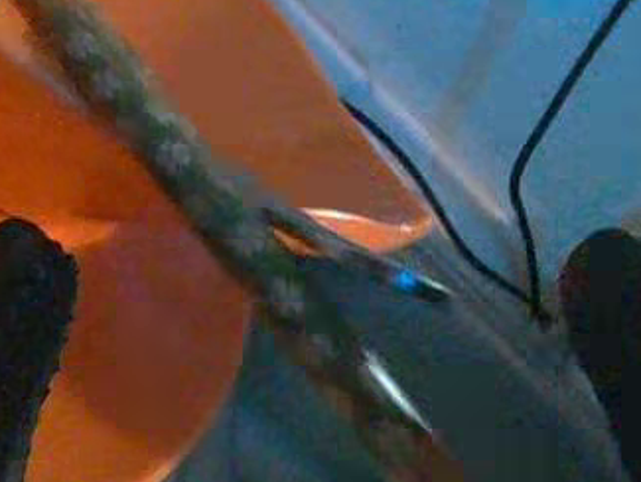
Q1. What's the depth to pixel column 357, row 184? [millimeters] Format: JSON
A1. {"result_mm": 206}

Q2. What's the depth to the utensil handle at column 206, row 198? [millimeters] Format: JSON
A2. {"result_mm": 101}

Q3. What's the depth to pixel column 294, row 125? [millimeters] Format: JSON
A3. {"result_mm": 244}

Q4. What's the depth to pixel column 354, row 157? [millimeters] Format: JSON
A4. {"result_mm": 226}

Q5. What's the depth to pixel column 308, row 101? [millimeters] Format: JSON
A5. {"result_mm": 251}

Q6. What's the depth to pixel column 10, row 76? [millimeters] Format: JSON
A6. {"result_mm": 106}

